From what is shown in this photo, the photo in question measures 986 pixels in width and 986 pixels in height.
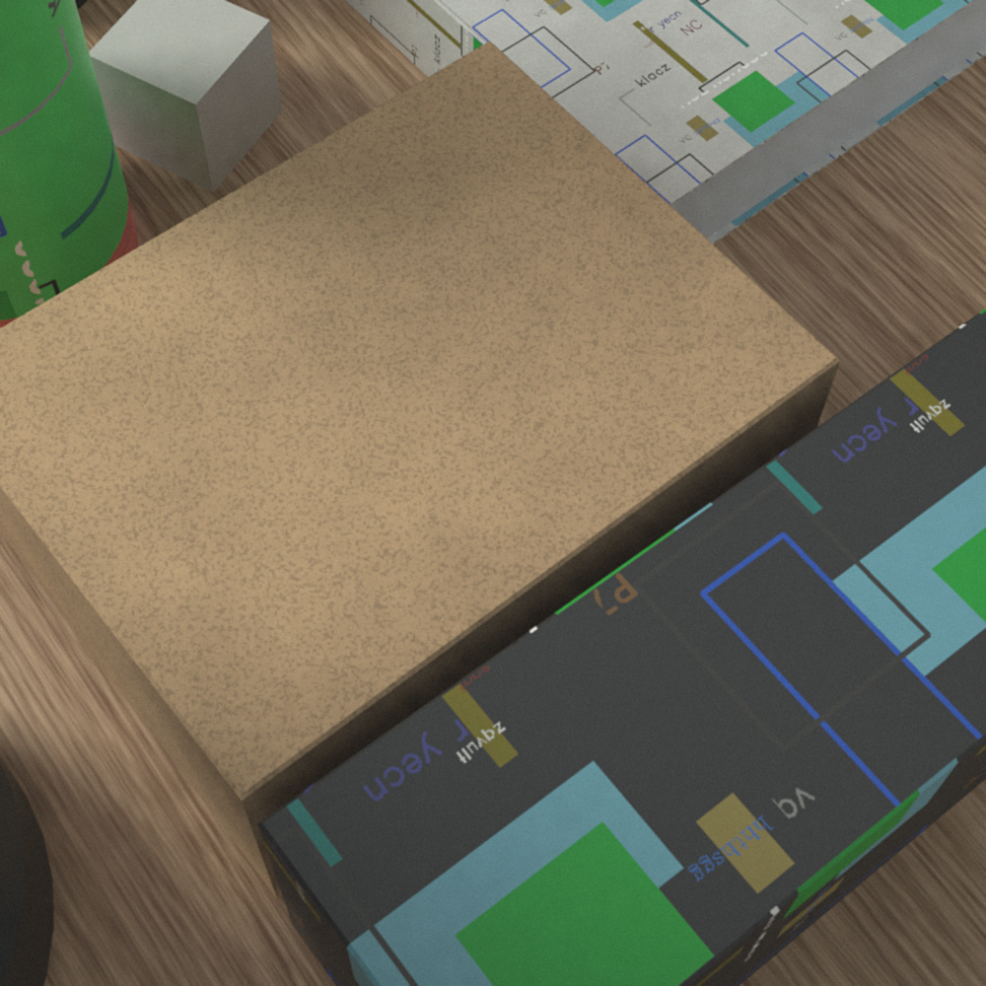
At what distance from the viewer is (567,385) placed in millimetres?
342

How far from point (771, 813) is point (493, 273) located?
0.133 meters

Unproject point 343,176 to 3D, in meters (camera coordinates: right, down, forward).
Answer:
(-0.034, -0.071, 0.369)

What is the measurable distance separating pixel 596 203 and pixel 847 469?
86 millimetres

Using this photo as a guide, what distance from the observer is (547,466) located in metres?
0.332

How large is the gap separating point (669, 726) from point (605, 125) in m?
0.184

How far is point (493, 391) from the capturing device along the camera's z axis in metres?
0.341

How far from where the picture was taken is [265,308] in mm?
351

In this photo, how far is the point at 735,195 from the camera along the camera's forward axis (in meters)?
0.438

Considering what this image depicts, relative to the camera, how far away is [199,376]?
34.2 cm

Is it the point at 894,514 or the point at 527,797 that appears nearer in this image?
the point at 527,797

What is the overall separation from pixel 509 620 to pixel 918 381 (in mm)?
99

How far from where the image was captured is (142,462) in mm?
331

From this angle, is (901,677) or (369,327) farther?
(369,327)

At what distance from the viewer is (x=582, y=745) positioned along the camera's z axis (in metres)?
0.299

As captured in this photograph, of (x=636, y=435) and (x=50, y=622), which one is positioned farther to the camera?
(x=50, y=622)

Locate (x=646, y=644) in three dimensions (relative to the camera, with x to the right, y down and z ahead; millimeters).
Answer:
(29, 29, 309)
